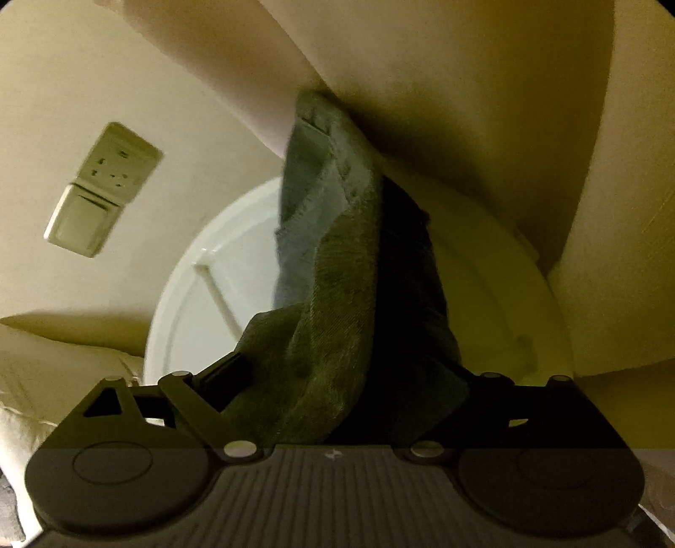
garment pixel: [328, 270]
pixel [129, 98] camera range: 25.4 cm
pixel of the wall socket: [104, 189]
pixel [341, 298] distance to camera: 11.5 cm
